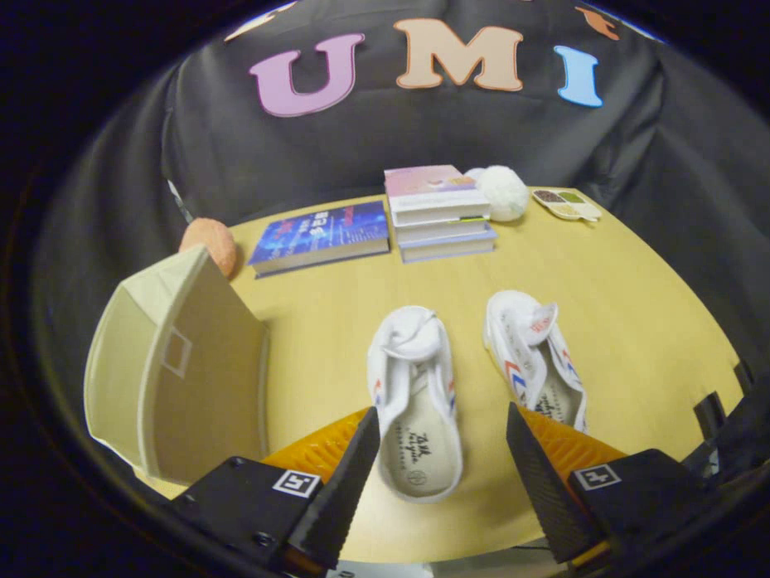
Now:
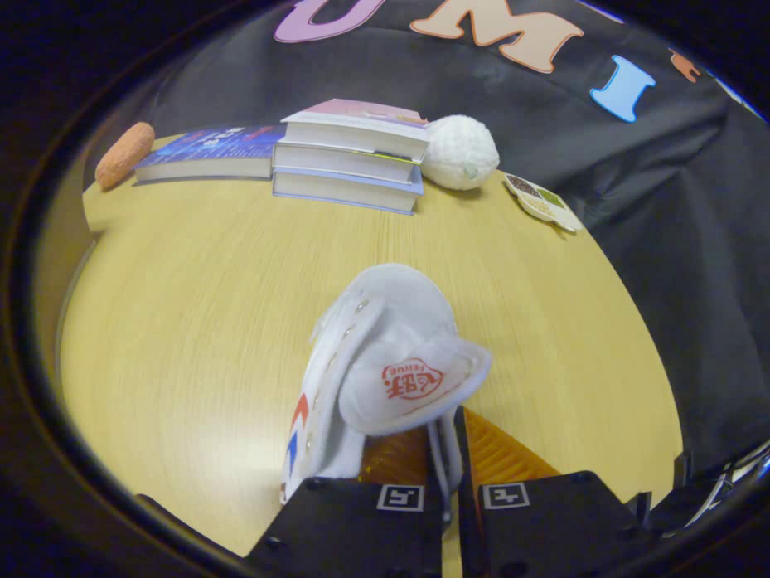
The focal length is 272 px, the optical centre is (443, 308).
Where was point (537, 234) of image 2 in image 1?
[573, 232]
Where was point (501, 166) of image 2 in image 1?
[523, 182]
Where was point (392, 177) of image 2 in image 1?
[474, 231]
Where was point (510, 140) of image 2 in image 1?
[520, 158]
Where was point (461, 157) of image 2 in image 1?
[506, 200]
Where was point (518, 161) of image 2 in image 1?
[535, 172]
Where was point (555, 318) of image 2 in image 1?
[608, 288]
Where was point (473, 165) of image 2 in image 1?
[516, 203]
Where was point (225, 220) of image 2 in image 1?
[383, 286]
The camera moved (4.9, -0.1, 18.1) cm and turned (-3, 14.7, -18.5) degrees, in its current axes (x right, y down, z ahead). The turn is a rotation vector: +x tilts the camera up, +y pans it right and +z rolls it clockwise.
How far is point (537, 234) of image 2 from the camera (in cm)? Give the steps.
In image 1: (573, 232)
Lens distortion: too large to triangulate
Depth ≈ 41.2 cm
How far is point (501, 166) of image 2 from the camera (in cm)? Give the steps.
In image 1: (523, 182)
Lens distortion: too large to triangulate
Depth ≈ 62.7 cm
